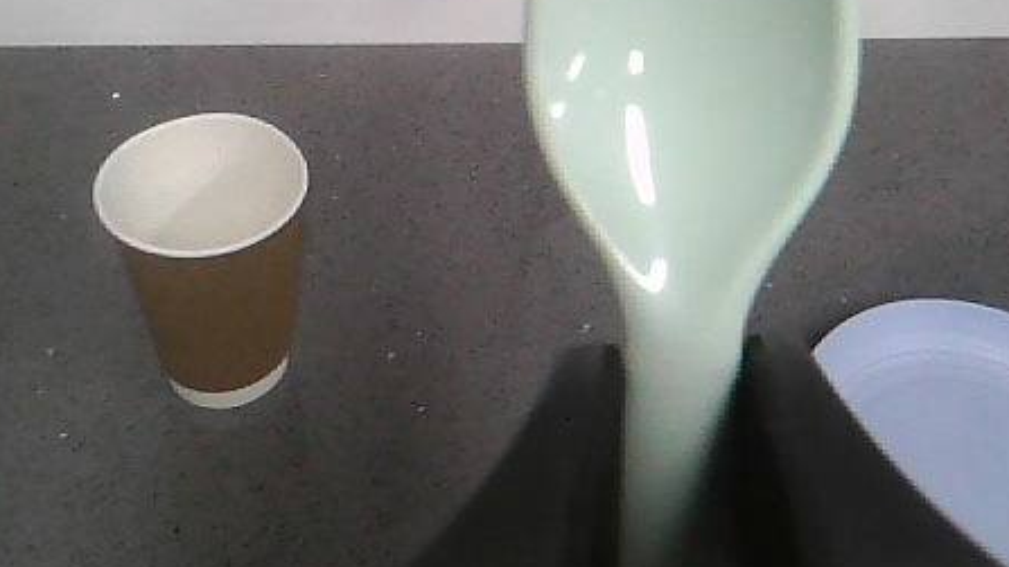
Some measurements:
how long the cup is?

139 millimetres

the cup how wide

75 millimetres

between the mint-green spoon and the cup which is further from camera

the cup

